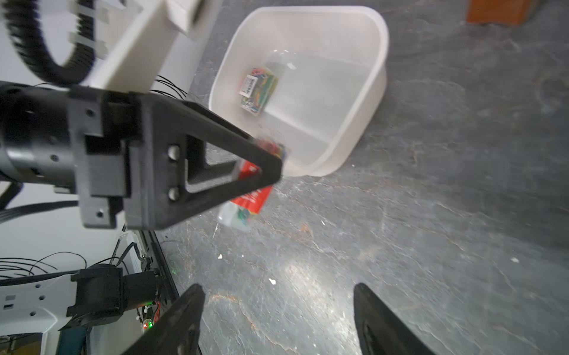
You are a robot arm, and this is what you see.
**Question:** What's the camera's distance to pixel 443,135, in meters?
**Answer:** 0.181 meters

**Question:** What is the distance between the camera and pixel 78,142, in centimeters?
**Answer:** 8.8 centimeters

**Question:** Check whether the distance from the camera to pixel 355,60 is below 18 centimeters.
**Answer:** nope

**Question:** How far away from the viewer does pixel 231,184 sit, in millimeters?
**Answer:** 121 millimeters

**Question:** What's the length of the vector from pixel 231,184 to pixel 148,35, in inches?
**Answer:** 3.5 inches

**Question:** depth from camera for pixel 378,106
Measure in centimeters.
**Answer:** 22.1 centimeters

